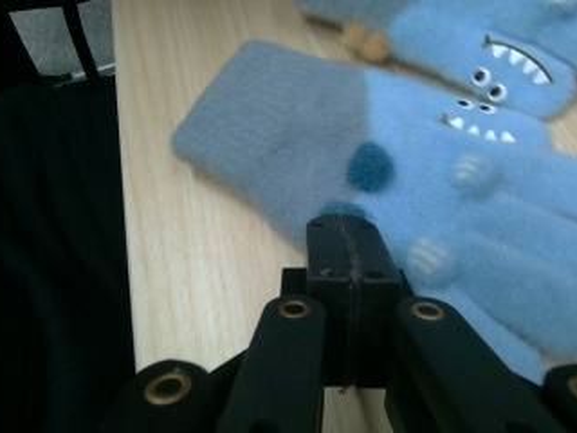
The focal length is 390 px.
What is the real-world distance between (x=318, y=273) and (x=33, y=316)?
185mm

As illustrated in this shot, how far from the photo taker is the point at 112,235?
21.6 centimetres

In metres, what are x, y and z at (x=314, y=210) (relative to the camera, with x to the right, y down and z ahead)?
(0.008, -0.002, 0.112)

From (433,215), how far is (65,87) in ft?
0.872

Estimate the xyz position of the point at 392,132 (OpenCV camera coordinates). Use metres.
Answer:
(0.033, -0.026, 0.123)

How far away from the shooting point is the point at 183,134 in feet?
0.471

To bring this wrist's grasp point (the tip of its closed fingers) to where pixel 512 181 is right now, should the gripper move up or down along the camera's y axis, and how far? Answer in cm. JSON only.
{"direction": "up", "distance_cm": 1.9}

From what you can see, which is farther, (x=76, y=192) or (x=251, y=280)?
(x=76, y=192)

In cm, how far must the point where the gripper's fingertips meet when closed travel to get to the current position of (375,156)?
3.2

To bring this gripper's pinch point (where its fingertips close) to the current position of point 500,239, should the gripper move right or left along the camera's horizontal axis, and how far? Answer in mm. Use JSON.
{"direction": "right", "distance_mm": 47}

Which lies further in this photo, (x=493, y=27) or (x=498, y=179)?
(x=493, y=27)

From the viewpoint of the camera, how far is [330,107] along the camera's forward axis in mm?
132

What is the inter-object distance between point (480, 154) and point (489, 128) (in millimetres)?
14

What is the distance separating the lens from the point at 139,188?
5.60 inches

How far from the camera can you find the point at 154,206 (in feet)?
0.452

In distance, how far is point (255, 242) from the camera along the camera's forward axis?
125mm

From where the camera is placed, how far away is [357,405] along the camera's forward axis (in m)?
0.087

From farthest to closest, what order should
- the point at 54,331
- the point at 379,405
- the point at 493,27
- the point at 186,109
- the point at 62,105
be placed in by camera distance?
1. the point at 62,105
2. the point at 54,331
3. the point at 186,109
4. the point at 493,27
5. the point at 379,405

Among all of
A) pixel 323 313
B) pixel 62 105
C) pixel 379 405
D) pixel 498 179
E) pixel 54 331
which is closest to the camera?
pixel 323 313

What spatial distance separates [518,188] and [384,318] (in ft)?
0.221

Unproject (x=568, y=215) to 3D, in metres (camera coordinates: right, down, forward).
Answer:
(0.080, 0.000, 0.109)

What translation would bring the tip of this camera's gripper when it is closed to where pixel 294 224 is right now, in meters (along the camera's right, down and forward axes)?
(-0.010, -0.006, 0.003)

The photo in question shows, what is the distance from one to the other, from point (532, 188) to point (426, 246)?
4.5 centimetres

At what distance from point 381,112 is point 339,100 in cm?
1.5

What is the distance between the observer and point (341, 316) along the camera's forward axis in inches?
2.88

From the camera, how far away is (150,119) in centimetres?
15.6

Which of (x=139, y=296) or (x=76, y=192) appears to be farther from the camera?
(x=76, y=192)
